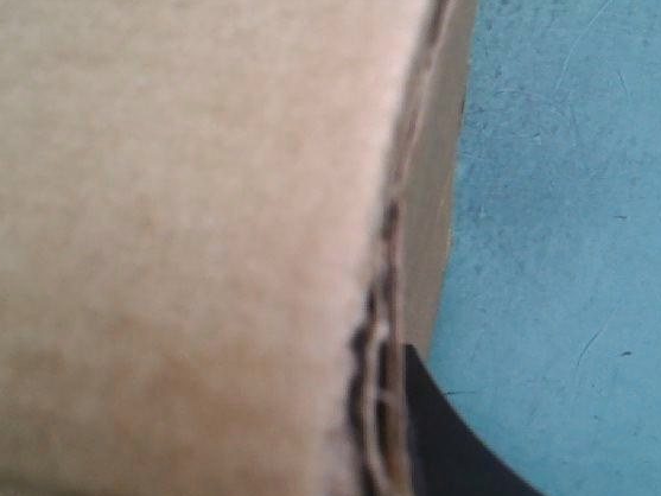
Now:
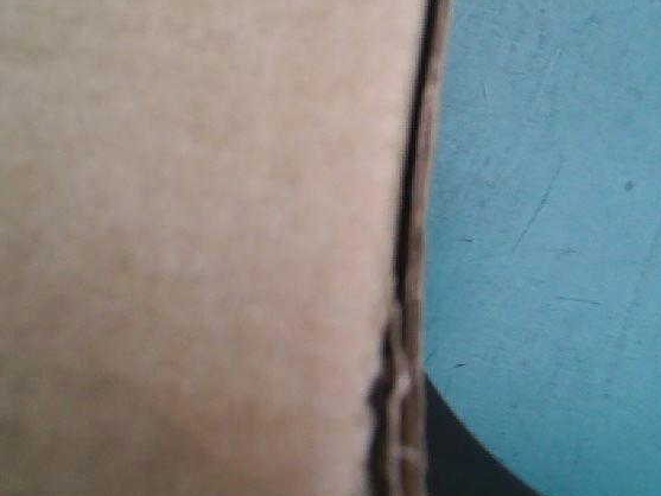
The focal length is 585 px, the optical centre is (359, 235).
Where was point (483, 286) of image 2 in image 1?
[644, 265]
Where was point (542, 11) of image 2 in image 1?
out of view
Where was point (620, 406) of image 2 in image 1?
out of view
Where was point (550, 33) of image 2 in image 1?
out of view
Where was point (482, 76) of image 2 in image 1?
[618, 67]
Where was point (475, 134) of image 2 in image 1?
[616, 117]
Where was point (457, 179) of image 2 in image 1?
[602, 158]
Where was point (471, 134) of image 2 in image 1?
[613, 117]
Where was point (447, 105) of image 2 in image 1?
[585, 91]
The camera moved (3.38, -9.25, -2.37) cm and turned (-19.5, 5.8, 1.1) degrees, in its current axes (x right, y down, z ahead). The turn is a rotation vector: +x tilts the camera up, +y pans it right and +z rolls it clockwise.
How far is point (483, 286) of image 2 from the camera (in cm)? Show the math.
Match in image 1: (644, 265)
Lens distortion: small
With the camera's turn undone = (644, 265) rotated by (19.5, -5.8, -1.1) degrees = (582, 59)
Disparity in y = 59 - 286 = -227 px
Pixels from centre = 59 - 235 = -176 px
Depth = (focal length · move down - pixels from centre · move ahead) / disparity = (585 · (-9.25) - (-176) · (-2.37)) / (-227) = (-5411.25 - 417.12) / (-227) = -5828.37 / (-227) = 25.7 cm
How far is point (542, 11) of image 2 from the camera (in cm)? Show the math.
Match in image 1: out of view, so can't triangulate
Depth ≈ 25.5 cm
